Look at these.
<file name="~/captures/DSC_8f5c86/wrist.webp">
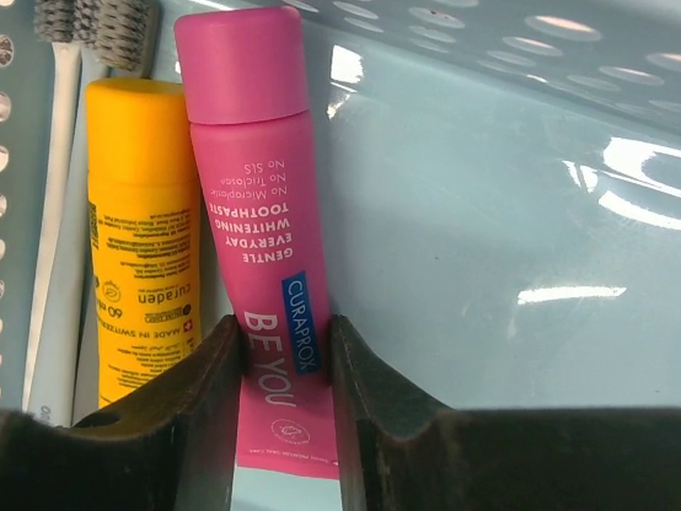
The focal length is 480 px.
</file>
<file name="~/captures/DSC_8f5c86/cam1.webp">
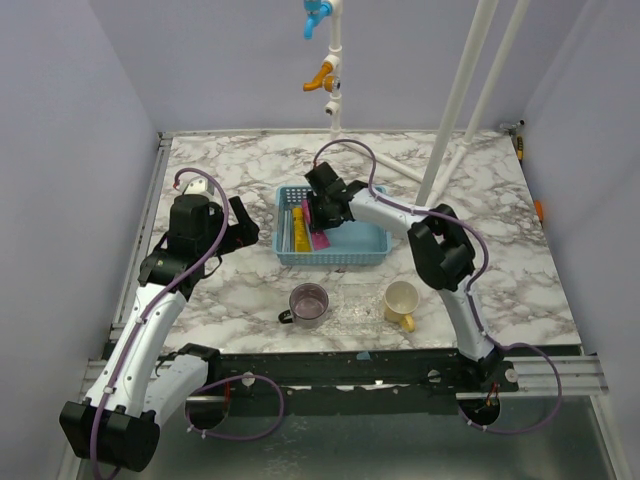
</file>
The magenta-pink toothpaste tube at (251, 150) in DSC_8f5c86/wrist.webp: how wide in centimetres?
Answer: 2.7
